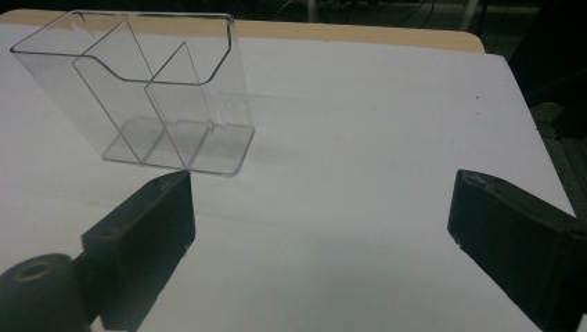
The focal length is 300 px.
The camera is separated from the holder @ (152,90) by 187 mm.
When point (280,226) and point (489,49) are compared by distance to the camera, the closer is point (280,226).
As far as I can tell, point (208,231) is 208 mm from the camera.
